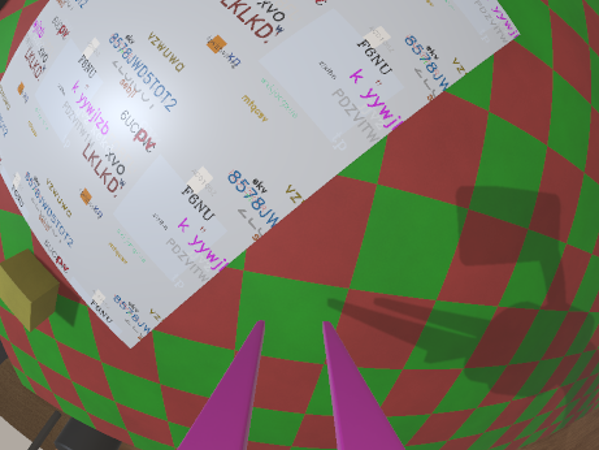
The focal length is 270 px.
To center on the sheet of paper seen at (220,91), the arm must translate left.
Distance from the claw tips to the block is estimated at 16.0 centimeters.
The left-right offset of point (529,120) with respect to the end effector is 12.5 centimeters to the right.
